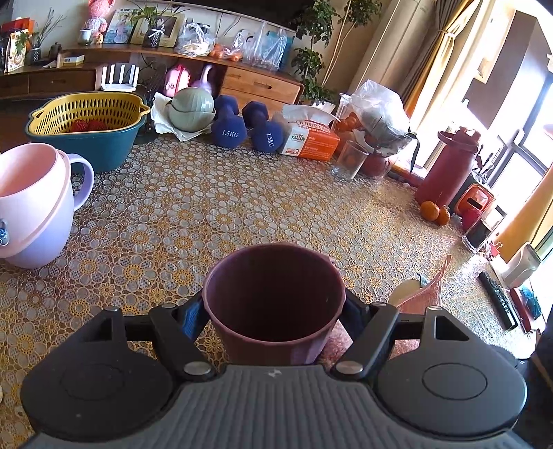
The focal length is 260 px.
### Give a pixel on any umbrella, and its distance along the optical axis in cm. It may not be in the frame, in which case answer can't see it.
can't see it

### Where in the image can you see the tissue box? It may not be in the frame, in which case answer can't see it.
(311,138)

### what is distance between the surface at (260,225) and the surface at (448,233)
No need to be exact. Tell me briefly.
I get 54cm.

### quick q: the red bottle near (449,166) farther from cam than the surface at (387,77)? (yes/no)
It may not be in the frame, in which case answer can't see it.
No.

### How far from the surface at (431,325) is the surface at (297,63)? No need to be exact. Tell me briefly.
Straight line: 195cm.

